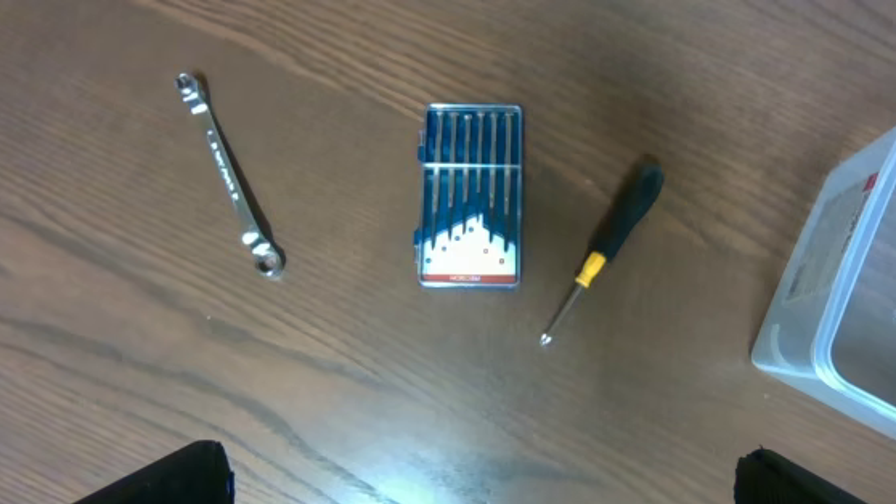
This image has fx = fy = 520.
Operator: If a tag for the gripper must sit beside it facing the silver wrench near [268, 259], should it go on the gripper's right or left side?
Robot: Left
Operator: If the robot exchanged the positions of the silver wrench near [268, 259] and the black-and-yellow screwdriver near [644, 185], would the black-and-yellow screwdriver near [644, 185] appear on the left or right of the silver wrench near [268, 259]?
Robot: Left
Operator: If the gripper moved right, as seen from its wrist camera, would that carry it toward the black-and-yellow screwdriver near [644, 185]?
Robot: Yes
